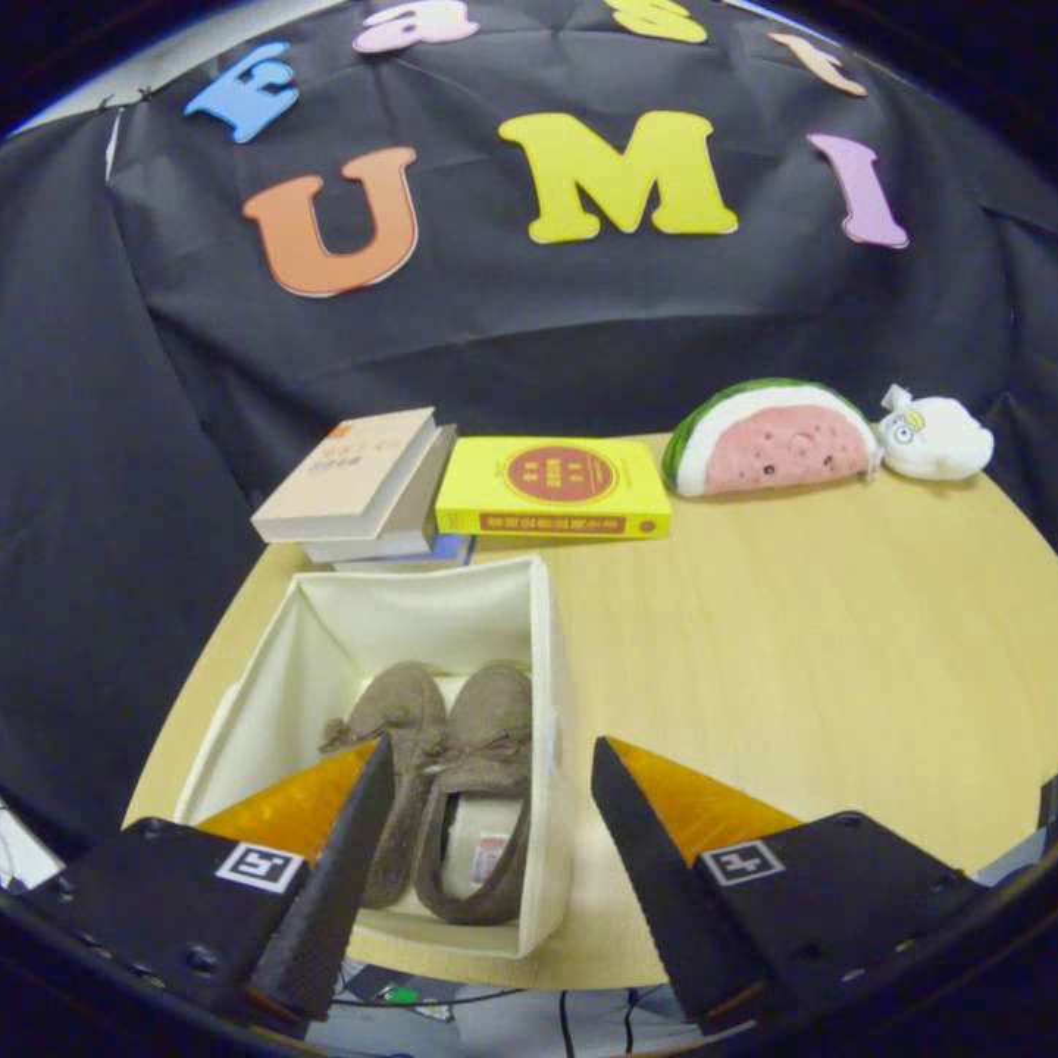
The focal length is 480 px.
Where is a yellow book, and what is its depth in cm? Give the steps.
Position in the image: (554, 487)
Edge pixels: (443, 484), (665, 489)
Apparent size = √((665 - 443)² + (489 - 484)²) = 222 px
Actual size ≈ 26.6 cm
Distance = focal length × actual size / apparent size = 480 × 26.6 / 222 = 57.5 cm
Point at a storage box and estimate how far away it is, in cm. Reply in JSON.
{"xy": [252, 704], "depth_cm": 25.3}
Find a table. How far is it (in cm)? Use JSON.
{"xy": [845, 648], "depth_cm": 34.4}
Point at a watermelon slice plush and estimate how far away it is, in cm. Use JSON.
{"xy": [773, 438], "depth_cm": 50.6}
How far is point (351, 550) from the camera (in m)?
0.520
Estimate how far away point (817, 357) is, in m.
0.694
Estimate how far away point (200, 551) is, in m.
0.829
